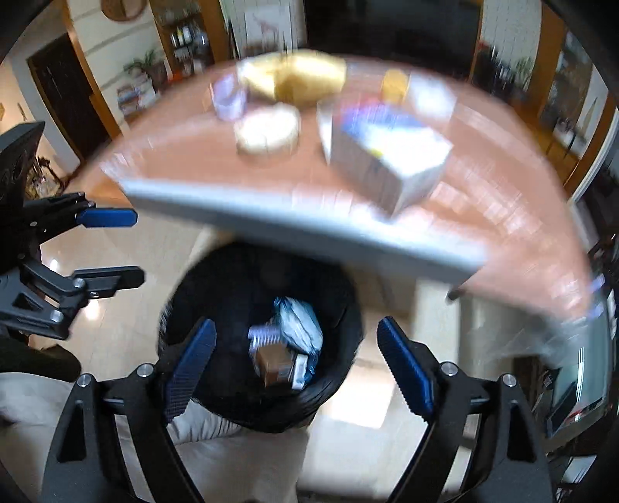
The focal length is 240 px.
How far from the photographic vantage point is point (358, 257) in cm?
14.7

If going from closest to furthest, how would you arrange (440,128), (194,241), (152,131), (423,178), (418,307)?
(423,178) → (440,128) → (152,131) → (418,307) → (194,241)

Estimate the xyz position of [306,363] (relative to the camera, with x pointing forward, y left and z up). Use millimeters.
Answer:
(325, -12, -149)

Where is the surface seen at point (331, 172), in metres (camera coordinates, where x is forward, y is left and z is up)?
(0.183, -0.027, 0.071)

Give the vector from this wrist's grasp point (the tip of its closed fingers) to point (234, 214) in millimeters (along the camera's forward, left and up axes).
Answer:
(23, 44, 67)

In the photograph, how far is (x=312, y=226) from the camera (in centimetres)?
13.8

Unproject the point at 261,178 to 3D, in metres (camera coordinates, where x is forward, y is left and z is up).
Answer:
(0.187, 0.031, 0.068)

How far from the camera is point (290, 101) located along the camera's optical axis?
230mm

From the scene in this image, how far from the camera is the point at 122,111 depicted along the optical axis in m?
1.208

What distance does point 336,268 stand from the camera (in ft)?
0.922

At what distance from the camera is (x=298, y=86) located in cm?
19.9

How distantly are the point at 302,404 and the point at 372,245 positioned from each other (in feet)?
0.594

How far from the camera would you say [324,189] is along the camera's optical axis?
0.572 ft

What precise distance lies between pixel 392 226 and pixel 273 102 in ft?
0.765

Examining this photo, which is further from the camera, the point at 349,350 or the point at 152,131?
the point at 152,131

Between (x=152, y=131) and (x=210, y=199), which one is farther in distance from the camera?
(x=152, y=131)

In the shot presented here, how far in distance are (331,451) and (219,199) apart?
843mm

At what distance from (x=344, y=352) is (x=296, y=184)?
0.579 feet

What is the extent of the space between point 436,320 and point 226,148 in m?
0.994

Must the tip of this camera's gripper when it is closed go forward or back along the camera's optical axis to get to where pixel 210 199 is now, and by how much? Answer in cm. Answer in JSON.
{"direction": "forward", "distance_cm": 2.6}

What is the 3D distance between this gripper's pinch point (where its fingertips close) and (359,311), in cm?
13.6

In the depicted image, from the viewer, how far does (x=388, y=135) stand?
0.434 feet

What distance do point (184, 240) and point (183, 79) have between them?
5.285 ft

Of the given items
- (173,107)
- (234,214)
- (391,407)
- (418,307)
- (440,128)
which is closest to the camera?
(234,214)

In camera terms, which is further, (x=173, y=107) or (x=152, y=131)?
(x=173, y=107)

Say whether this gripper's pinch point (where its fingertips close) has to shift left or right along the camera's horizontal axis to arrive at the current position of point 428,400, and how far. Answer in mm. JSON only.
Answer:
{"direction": "right", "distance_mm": 42}

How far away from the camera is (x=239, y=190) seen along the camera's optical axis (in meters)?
0.183
